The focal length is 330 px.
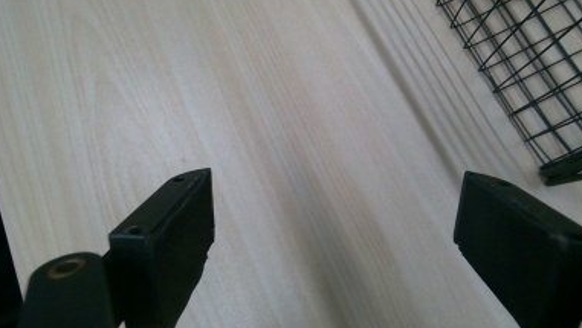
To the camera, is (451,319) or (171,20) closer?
(451,319)

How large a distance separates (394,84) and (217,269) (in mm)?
122

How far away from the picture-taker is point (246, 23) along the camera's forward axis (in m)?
0.176

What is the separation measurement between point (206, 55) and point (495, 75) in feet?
0.475

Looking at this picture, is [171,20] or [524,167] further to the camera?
[171,20]

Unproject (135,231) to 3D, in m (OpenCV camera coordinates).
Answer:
(-0.031, 0.013, 0.067)

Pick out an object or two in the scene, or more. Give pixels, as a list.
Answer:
- basket (559, 64)

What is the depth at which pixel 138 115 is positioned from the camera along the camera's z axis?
0.567ft

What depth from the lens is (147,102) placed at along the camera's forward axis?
0.174 m

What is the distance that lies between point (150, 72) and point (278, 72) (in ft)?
0.224

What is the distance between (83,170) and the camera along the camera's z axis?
6.71 inches

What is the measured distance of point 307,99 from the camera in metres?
0.165

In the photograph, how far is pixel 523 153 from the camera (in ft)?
0.488

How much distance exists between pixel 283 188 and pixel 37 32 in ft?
0.540

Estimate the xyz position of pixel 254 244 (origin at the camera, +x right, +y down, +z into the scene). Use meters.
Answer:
(-0.017, 0.038, 0.155)

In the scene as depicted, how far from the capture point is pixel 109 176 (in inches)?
6.63

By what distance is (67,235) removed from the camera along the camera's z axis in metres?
0.165
